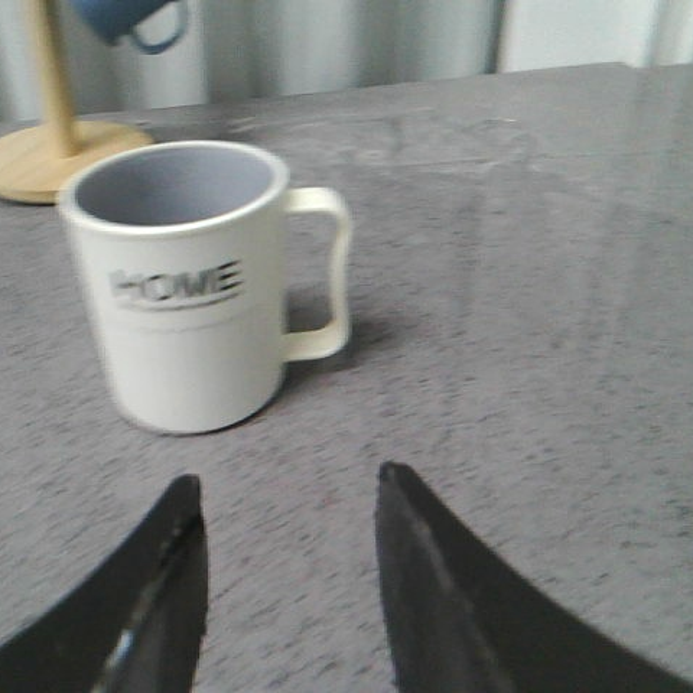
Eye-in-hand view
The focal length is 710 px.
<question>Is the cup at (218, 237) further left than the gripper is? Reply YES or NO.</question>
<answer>YES.</answer>
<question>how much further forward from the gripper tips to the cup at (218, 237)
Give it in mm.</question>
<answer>Still 131 mm.</answer>
